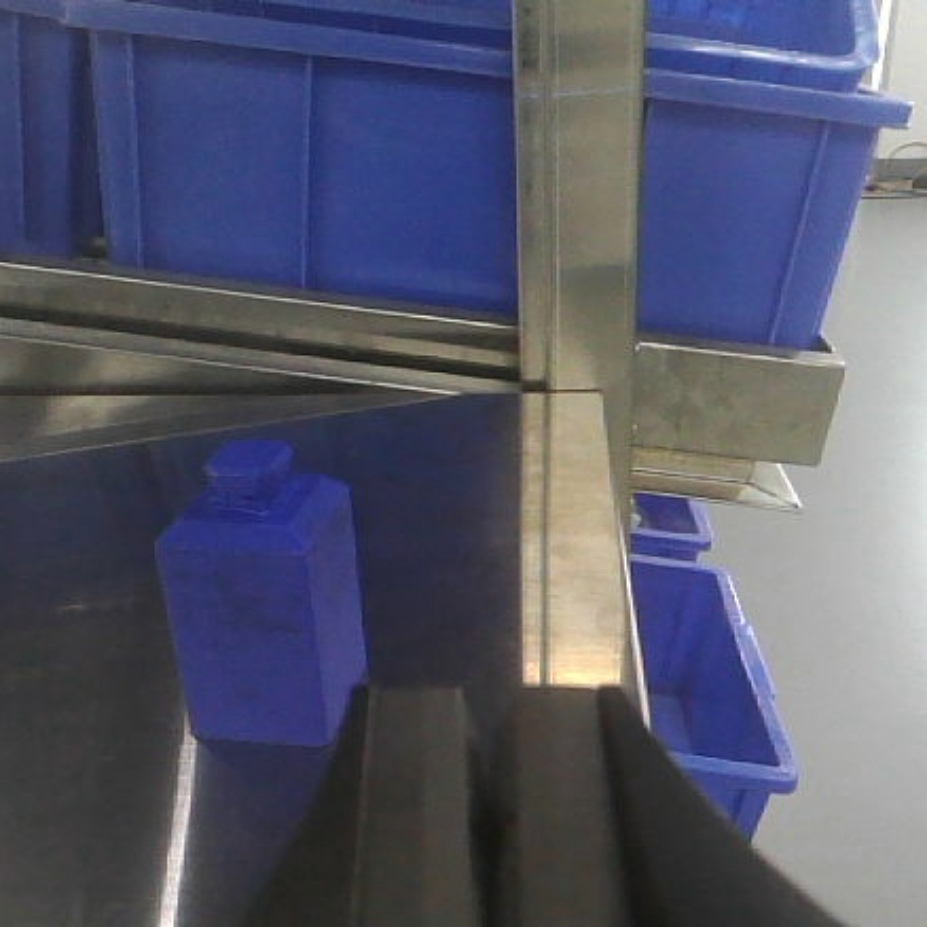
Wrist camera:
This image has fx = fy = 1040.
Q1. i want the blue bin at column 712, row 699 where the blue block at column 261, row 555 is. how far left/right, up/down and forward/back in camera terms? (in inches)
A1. Left 12.3 in, then up 9.1 in, then back 34.3 in

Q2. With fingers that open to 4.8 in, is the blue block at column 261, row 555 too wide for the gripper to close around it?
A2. No

